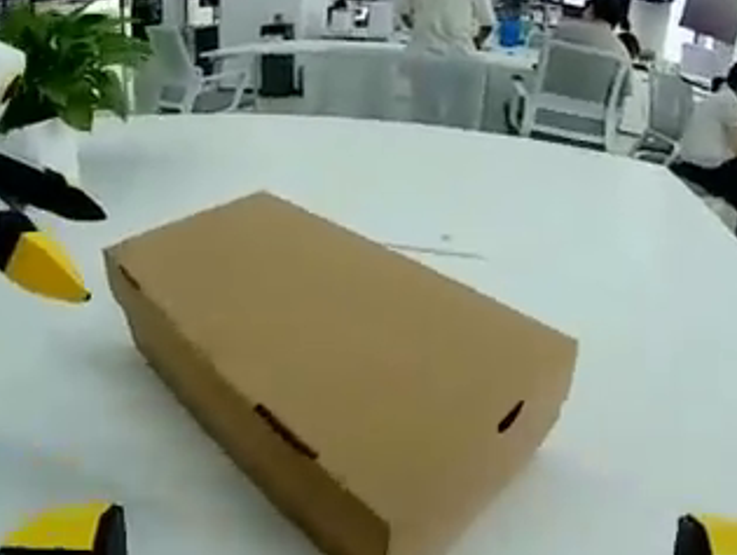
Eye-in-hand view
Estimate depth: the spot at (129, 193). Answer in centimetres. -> 69.7
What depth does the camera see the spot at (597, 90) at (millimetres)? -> 2235
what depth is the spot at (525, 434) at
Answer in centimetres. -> 24.2
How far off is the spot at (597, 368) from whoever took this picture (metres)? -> 0.373
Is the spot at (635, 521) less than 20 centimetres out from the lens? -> No.
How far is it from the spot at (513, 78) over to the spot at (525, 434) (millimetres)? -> 2892
